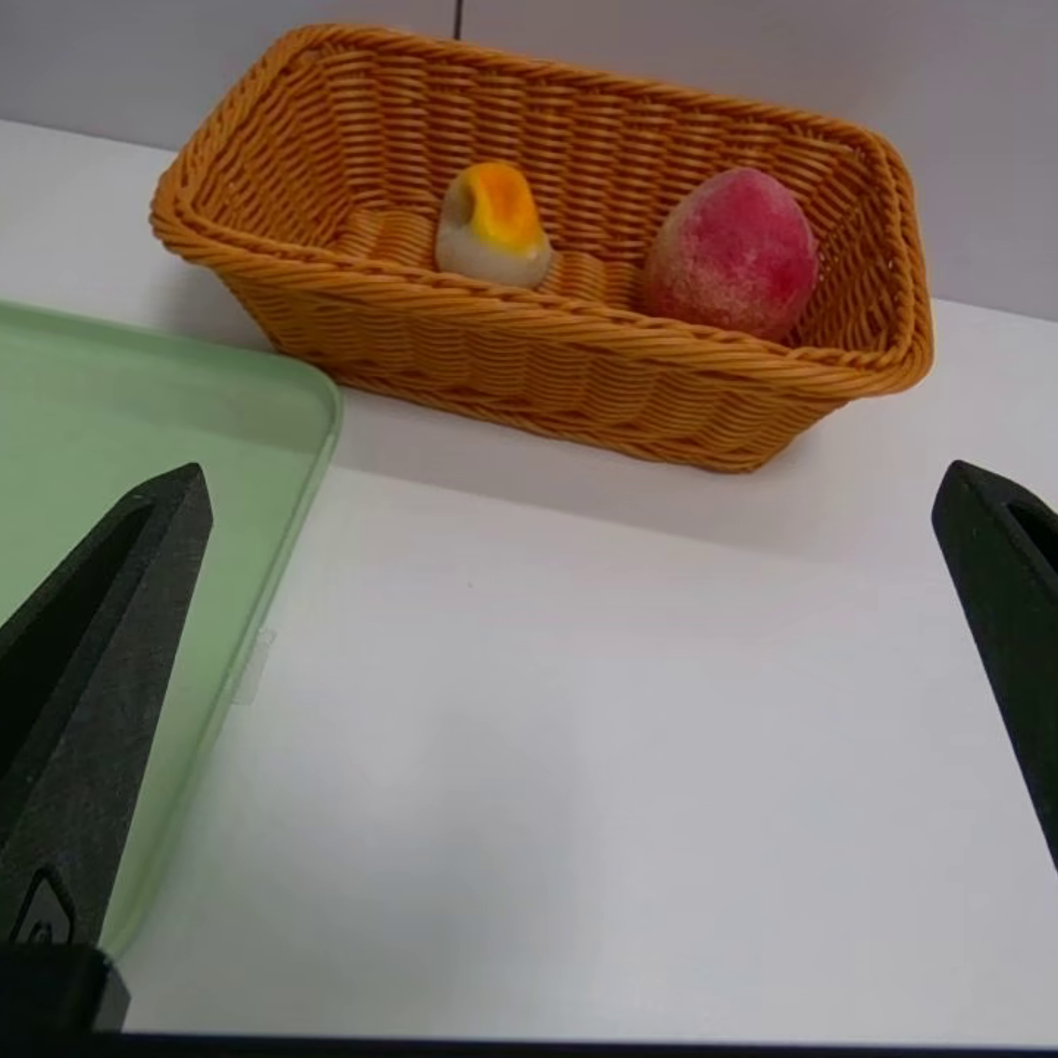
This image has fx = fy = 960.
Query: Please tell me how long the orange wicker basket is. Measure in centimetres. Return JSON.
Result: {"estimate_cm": 29}
